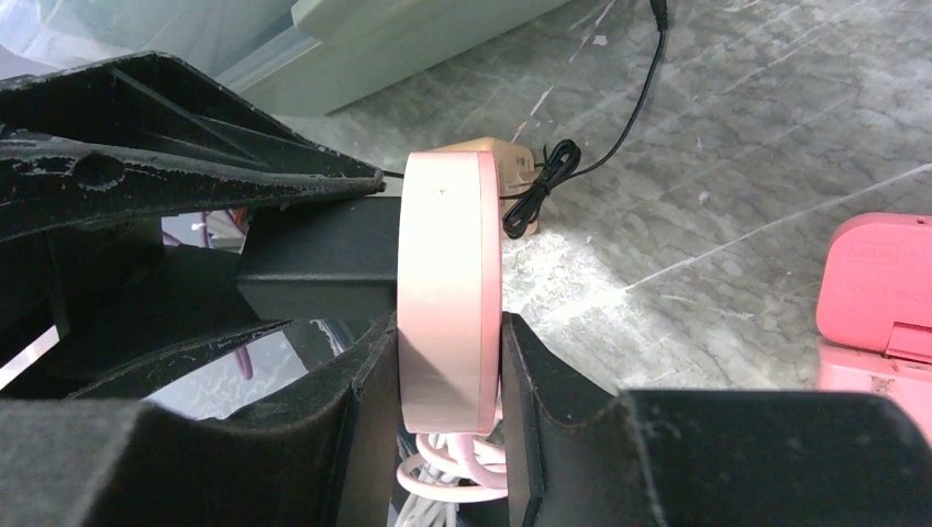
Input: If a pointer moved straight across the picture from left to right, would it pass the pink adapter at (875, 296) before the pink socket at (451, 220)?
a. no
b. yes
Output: a
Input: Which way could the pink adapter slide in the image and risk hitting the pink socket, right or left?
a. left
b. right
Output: a
